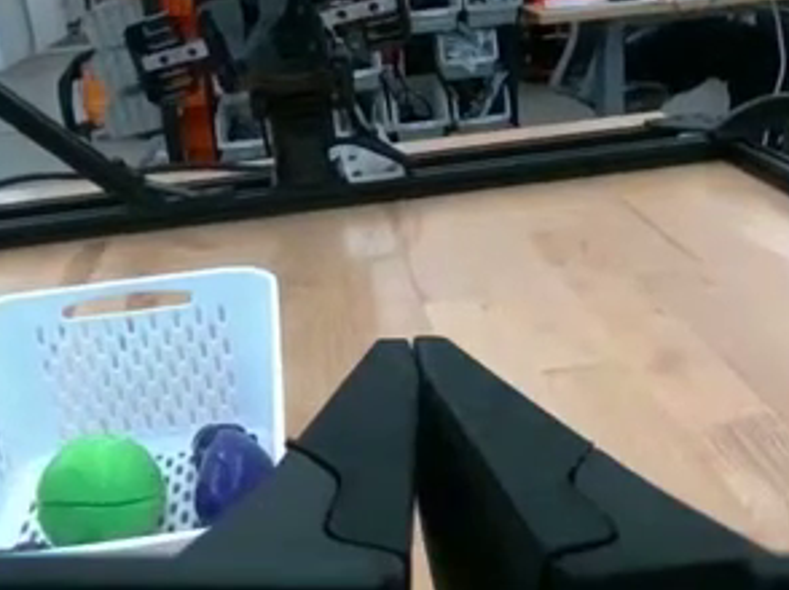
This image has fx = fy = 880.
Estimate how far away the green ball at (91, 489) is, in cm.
31.9
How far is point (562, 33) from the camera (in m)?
2.351
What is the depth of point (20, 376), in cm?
38.8
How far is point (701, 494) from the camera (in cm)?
34.8
